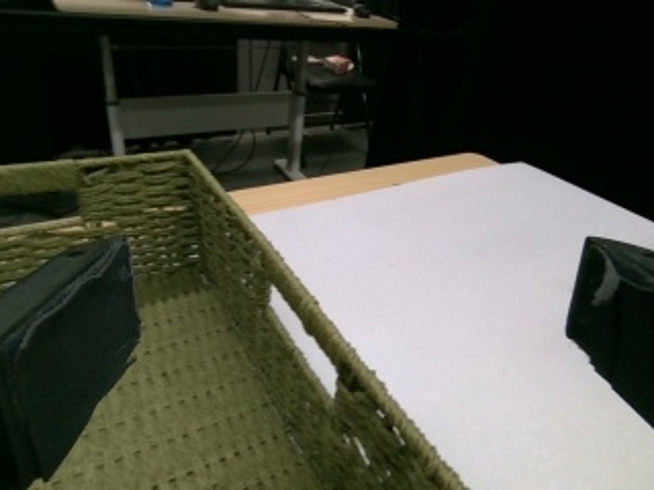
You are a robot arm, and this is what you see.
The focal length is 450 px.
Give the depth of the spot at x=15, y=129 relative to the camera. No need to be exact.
Roughly 1.40 metres
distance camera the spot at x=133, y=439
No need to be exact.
Roughly 0.27 metres
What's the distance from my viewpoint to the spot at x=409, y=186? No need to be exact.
Roughly 0.63 metres
